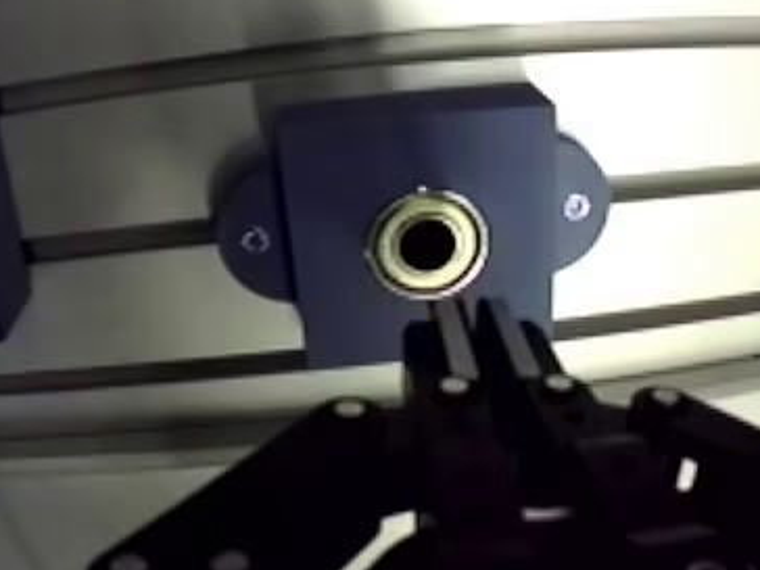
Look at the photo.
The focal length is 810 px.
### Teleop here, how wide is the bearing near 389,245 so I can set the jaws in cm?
3.3 cm

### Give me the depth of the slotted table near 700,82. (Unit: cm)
22.7 cm

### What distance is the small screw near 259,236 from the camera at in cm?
23.6 cm

